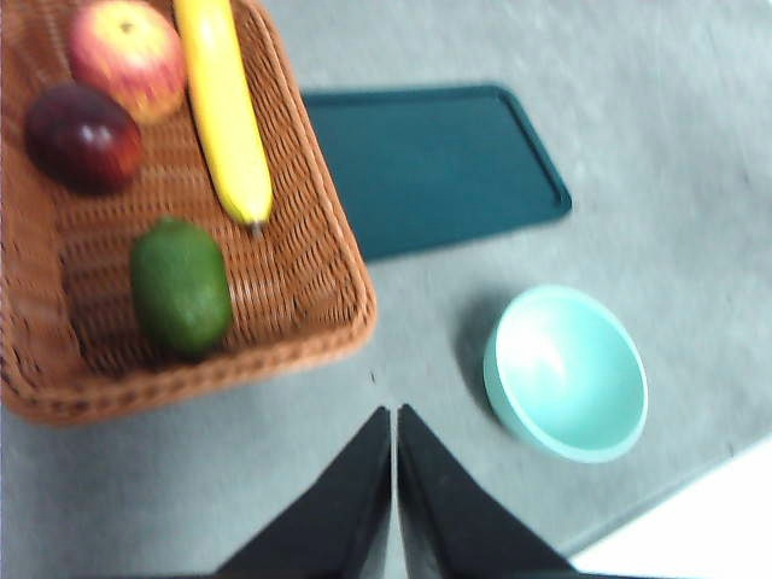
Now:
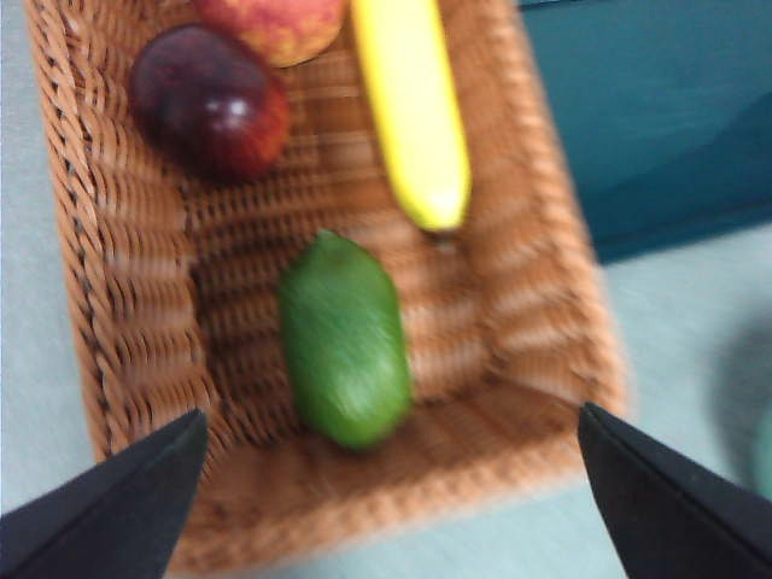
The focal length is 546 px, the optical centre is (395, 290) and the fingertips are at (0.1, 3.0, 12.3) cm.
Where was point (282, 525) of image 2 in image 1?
[130, 387]
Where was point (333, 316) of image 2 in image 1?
[171, 259]
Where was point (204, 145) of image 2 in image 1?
[80, 157]
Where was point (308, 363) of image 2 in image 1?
[152, 287]
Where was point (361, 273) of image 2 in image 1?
[193, 235]
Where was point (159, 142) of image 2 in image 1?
[44, 161]
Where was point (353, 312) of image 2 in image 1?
[187, 256]
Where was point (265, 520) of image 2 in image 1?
[117, 383]
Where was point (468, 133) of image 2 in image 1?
[270, 161]
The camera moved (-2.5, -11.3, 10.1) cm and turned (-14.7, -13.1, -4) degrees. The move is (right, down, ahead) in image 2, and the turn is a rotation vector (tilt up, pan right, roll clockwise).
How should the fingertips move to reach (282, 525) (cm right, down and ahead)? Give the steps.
Same point in image 1: (130, 387)
Lens distortion: small
With the camera's turn undone = (130, 387) rotated by (14.7, 13.1, 4) degrees = (272, 230)
Disparity in y = 230 - 525 = -295 px
Pixels from centre = 230 - 290 = -60 px
Depth = (focal length · move down - pixels from centre · move ahead) / disparity = (546 · (-11.3) - (-60) · 10.1) / (-295) = (-6169.8 - (-606)) / (-295) = -5563.8 / (-295) = 18.9 cm
Right of the camera = (x - centre x) · depth / focal length = (282 - 395) · 18.9 / 546 = -3.9 cm
Down from the camera = (y - centre y) · depth / focal length = (525 - 290) · 18.9 / 546 = 8.1 cm
From the fingertips = (right, down, depth) - fingertips = (-3.9, 8.1, 18.9) - (0.1, 3.0, 12.3) = (-4.0, 5.1, 6.6) cm
Between the fingers? no
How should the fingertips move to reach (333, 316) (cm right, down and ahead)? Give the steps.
Same point in image 1: (171, 259)
Lens distortion: small
With the camera's turn undone = (171, 259) rotated by (14.7, 13.1, 4) degrees = (307, 108)
Disparity in y = 108 - 316 = -208 px
Pixels from centre = 108 - 290 = -182 px
Depth = (focal length · move down - pixels from centre · move ahead) / disparity = (546 · (-11.3) - (-182) · 10.1) / (-208) = (-6169.8 - (-1838.2)) / (-208) = -4331.6 / (-208) = 20.8 cm
Right of the camera = (x - centre x) · depth / focal length = (333 - 395) · 20.8 / 546 = -2.4 cm
Down from the camera = (y - centre y) · depth / focal length = (316 - 290) · 20.8 / 546 = 1.0 cm
From the fingertips = (right, down, depth) - fingertips = (-2.4, 1.0, 20.8) - (0.1, 3.0, 12.3) = (-2.5, -2.0, 8.5) cm
Between the fingers? no
